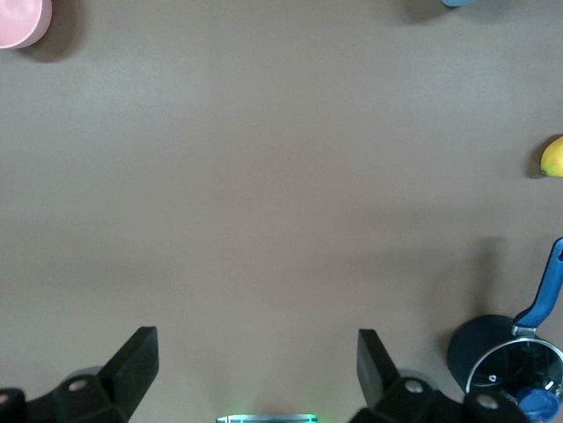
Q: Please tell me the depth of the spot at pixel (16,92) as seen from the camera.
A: Its depth is about 20.2 in.
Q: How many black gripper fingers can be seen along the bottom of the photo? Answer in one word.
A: Two
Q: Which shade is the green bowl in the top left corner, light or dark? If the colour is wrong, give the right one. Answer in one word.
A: Pink
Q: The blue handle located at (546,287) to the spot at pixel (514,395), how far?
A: Best guess: 7.7 in.
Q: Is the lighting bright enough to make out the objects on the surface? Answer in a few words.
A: Yes, with soft shadows
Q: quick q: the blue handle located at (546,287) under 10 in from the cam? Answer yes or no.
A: No.
